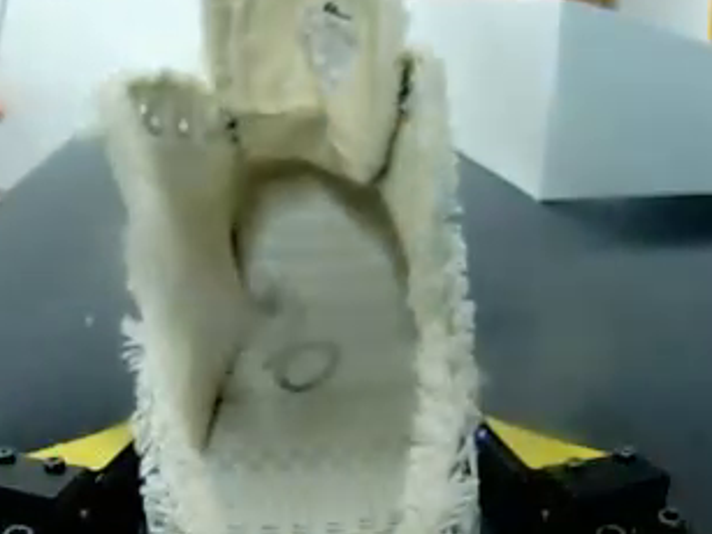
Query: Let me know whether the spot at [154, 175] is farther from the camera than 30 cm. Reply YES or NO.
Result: NO.
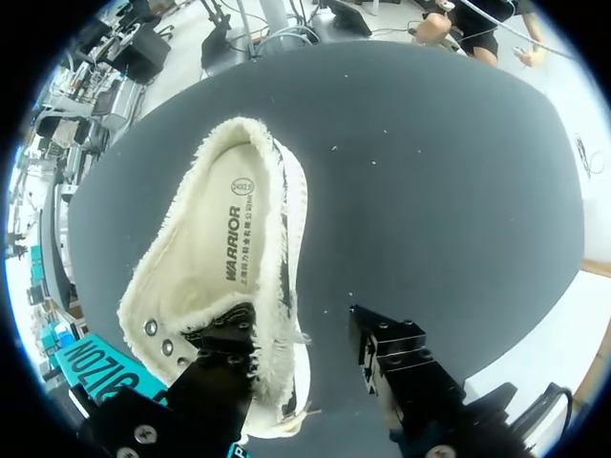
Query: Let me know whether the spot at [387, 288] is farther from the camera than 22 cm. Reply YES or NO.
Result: NO.
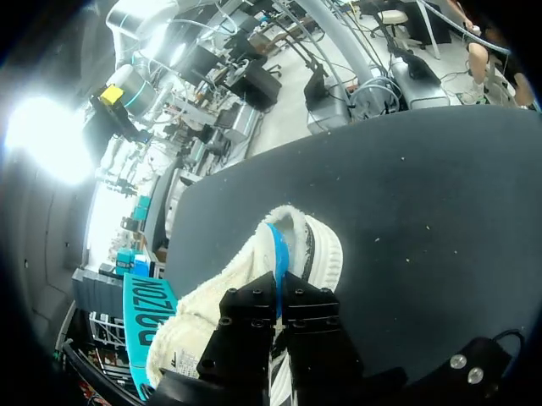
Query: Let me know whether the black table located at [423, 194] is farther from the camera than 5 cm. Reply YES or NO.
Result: YES.
